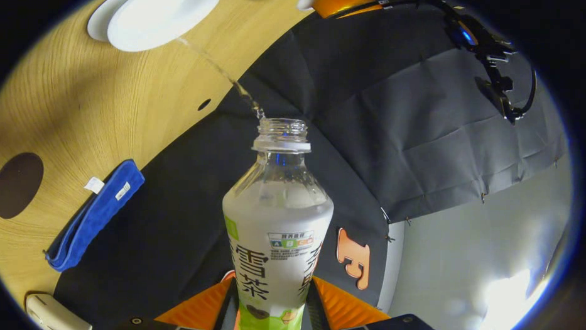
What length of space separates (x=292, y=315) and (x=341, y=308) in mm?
45

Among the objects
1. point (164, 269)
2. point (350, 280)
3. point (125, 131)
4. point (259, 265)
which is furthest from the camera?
point (350, 280)

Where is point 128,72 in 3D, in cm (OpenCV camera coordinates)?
(-19.6, -14.4, 16.2)

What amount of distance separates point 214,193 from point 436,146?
47.76 inches

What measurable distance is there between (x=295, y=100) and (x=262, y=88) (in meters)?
0.153

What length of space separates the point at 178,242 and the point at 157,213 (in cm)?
10.2

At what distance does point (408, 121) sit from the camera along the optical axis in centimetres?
98.0

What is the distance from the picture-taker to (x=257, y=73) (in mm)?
727

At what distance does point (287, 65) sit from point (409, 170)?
3.284ft

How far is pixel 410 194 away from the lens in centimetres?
128.6

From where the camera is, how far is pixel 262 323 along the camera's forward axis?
0.098 metres

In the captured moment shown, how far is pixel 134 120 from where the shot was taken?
0.268 metres

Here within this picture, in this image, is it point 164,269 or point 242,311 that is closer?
point 242,311

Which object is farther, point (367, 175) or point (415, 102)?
point (367, 175)

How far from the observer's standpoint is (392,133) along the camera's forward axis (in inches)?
40.34

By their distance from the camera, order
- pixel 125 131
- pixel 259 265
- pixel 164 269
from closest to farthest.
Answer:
1. pixel 259 265
2. pixel 125 131
3. pixel 164 269

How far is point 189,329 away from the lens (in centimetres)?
4.8

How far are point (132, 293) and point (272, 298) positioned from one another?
1.483ft

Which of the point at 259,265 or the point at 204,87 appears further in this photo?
the point at 204,87

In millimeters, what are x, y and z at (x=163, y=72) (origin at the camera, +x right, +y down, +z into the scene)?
(-192, -174, 236)

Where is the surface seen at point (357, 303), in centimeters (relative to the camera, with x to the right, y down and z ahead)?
(4.0, 8.8, 8.5)

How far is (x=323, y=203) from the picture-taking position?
9.3 cm

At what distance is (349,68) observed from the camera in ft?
2.775
